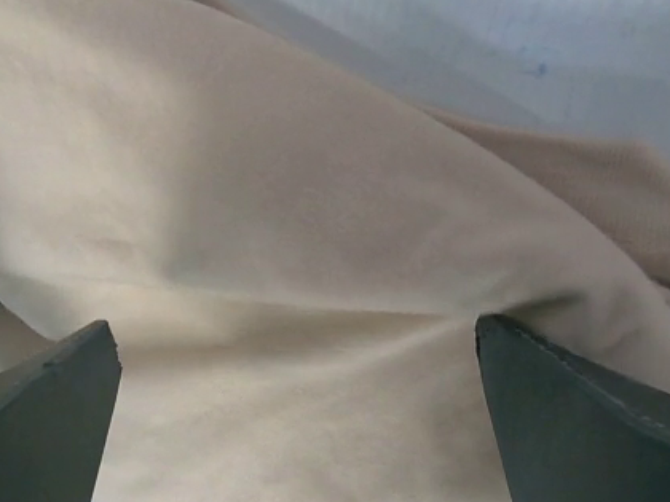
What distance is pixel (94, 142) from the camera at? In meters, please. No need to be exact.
0.16
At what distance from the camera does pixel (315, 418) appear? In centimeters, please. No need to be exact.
18
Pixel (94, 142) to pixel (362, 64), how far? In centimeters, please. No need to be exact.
7
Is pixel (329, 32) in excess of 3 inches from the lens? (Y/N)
Y
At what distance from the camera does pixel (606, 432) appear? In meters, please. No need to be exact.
0.09
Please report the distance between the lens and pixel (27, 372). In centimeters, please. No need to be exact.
11
